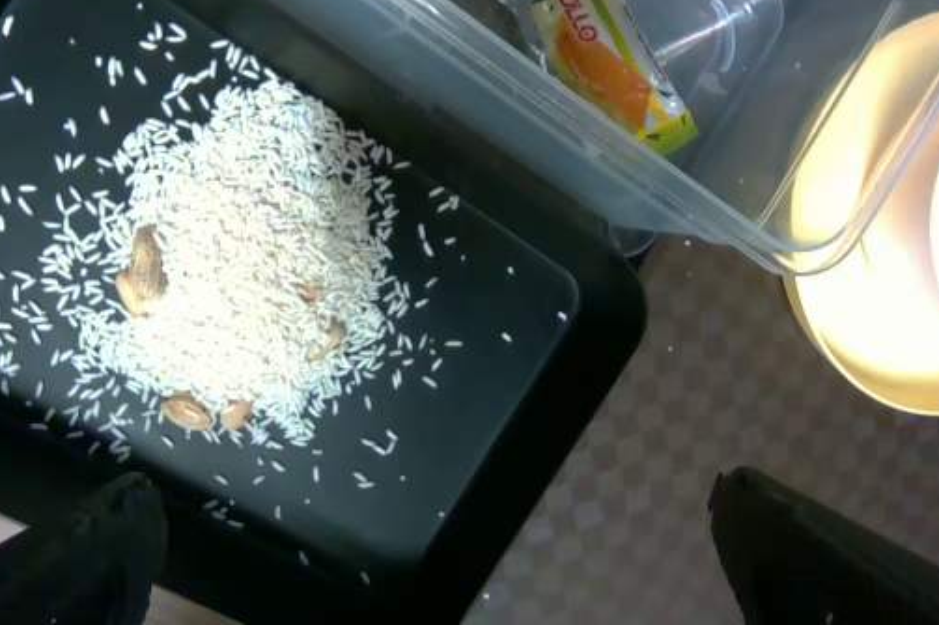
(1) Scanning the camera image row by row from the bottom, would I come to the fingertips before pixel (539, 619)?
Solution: no
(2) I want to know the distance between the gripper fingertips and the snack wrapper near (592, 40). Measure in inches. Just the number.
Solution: 8.1
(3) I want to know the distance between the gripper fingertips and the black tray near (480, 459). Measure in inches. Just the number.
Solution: 7.0
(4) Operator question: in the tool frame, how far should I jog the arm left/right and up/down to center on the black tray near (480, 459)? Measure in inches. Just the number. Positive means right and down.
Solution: (0.8, 4.4)
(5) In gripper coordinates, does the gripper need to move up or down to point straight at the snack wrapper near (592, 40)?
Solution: up
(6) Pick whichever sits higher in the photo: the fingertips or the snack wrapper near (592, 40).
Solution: the snack wrapper near (592, 40)
